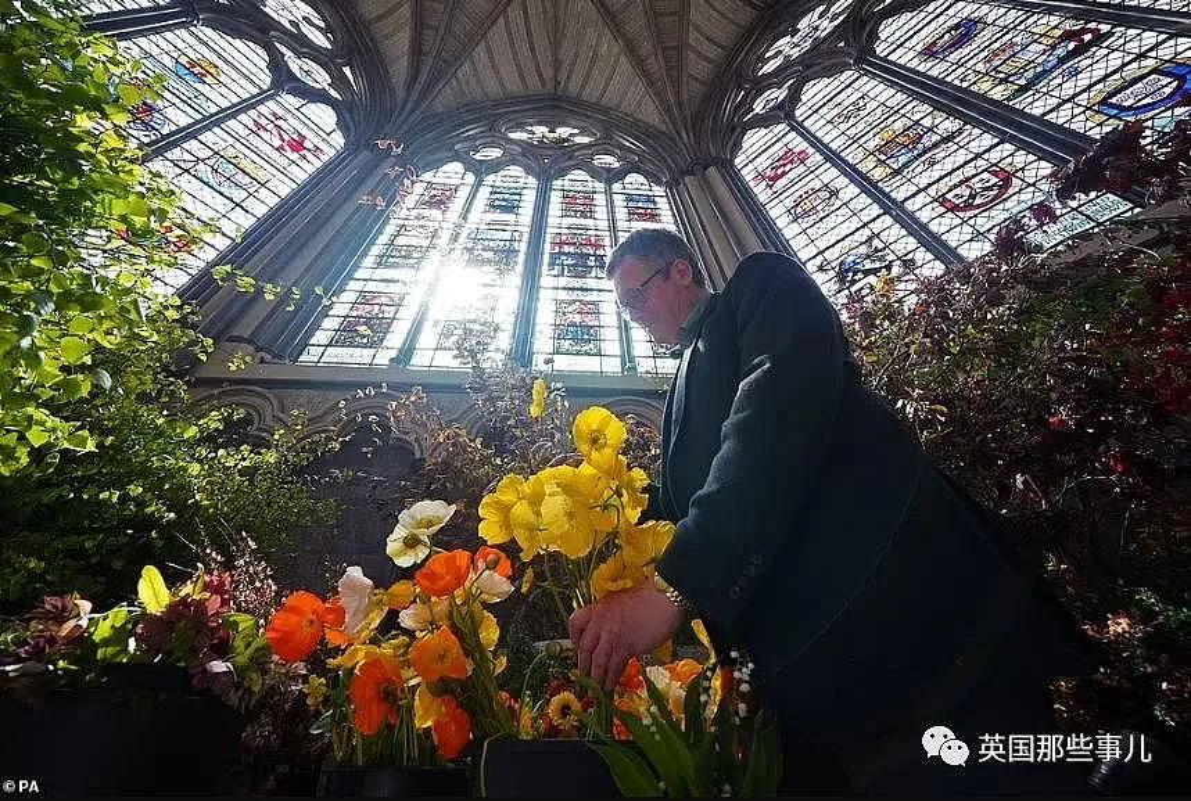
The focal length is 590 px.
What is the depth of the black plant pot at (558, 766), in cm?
65.5
